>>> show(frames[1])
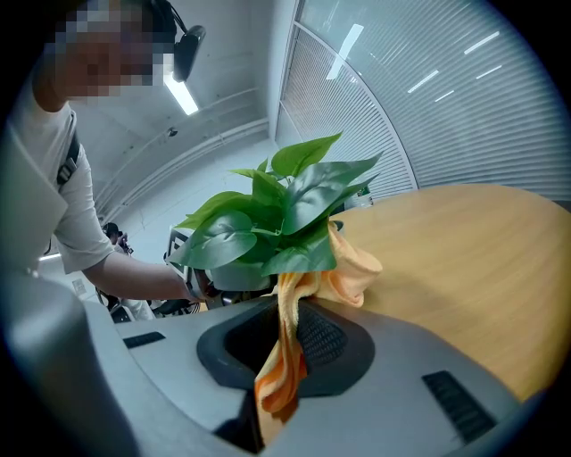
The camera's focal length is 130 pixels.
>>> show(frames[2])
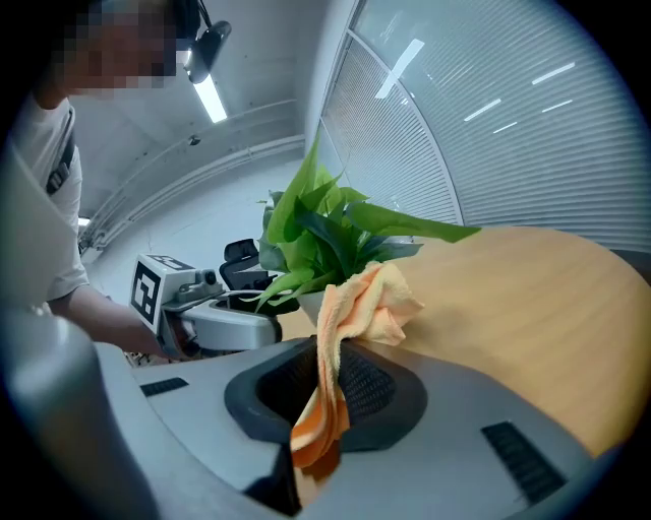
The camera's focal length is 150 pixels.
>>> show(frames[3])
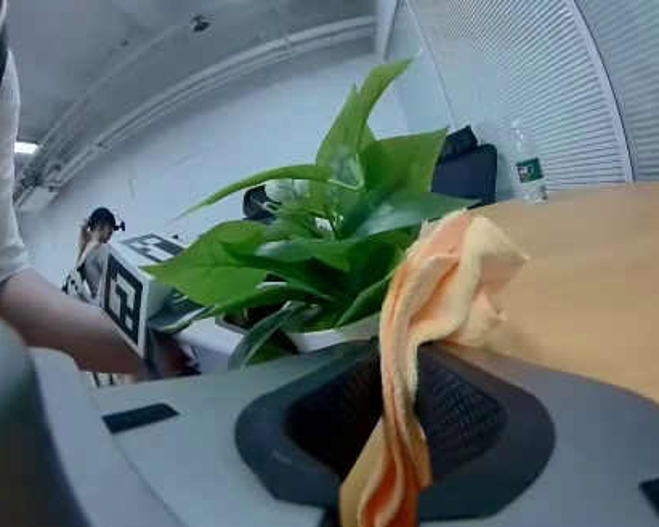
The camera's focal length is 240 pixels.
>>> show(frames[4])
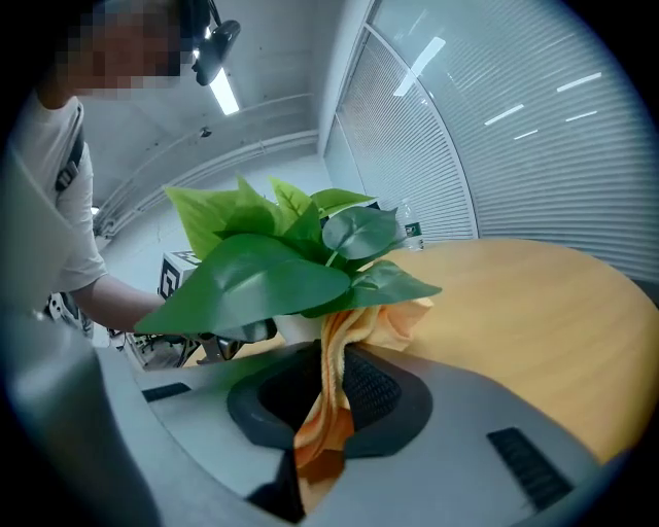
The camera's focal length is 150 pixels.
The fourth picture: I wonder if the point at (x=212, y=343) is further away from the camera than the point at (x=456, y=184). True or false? false
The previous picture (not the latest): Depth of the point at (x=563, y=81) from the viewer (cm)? 40 cm
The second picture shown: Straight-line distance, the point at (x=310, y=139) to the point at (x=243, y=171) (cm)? 145 cm
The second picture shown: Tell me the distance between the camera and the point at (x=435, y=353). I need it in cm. 11 cm
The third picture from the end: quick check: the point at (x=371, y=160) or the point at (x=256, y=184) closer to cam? the point at (x=371, y=160)
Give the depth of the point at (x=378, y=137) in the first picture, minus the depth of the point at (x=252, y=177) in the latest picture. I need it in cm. -184 cm
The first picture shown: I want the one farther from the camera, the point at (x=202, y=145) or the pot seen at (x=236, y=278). the point at (x=202, y=145)
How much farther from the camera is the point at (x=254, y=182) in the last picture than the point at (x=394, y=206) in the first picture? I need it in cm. 209 cm
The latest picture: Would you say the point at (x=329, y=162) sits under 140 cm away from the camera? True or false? false
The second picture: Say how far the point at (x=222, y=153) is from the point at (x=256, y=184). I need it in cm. 96 cm
